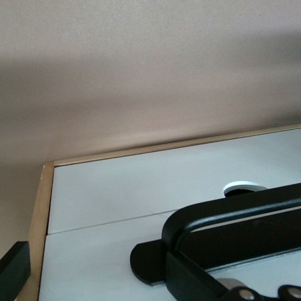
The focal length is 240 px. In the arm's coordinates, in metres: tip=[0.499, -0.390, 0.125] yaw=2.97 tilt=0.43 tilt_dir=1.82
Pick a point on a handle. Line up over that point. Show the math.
Handle: pixel (242, 228)
Going straight down, the gripper lands at: (93, 190)
Gap right in the picture ≈ 0.085 m
Gap up in the picture ≈ 0.018 m (as if seen from straight overhead; perspective puts the point's pixel below the landing spot)
Picture right, in the arm's axes = (cos(yaw), sin(yaw)) = (cos(2.97), sin(2.97)) = (-0.985, 0.171)
Picture up, in the arm's axes = (-sin(yaw), cos(yaw)) = (-0.171, -0.985)
Move = gap right × picture right + gap up × picture up = 0.085 × (-0.985, 0.171) + 0.018 × (-0.171, -0.985) = (-0.087, -0.003) m
Goal = tip + move = (0.499, -0.390) + (-0.087, -0.003) = (0.412, -0.393) m
Length of the move = √((-0.087)² + (-0.003)²) = 0.087 m
Lined up to begin with (within 0.02 m)? 0.087 ≥ 0.02, so no
